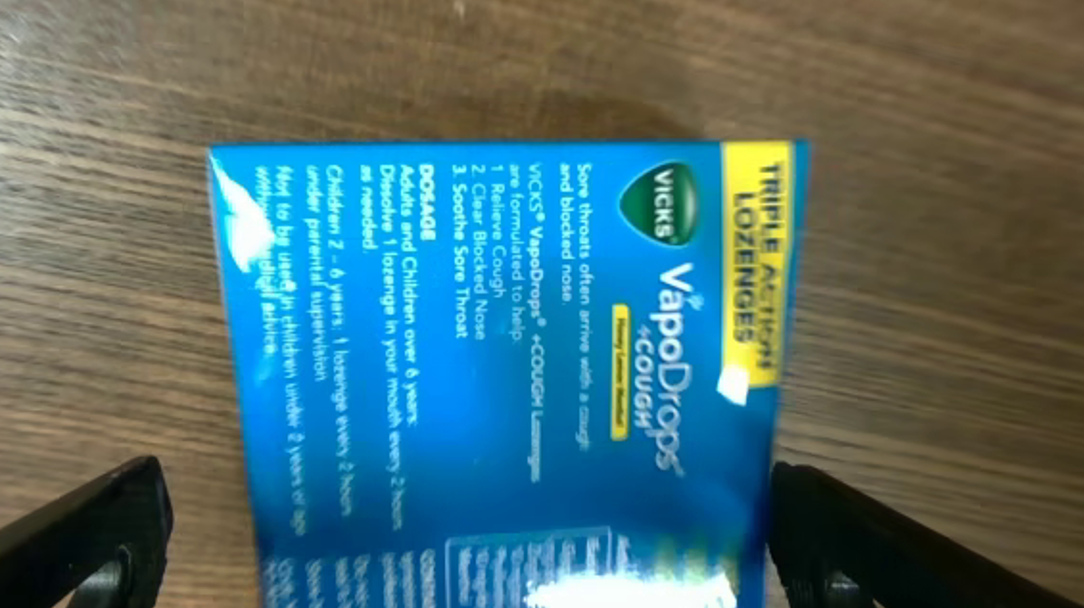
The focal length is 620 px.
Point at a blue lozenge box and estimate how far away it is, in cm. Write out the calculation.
Location: (509, 302)
Opposite edges: (236, 374), (779, 374)
Size in the image = 779 − 236 = 543 px
Physical size ≈ 7.6 cm
Distance = focal length × physical size ÷ size in the image = 620 × 7.6 ÷ 543 = 8.7 cm
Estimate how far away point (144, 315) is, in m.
0.109
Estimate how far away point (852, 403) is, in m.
0.130
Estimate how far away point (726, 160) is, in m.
0.085
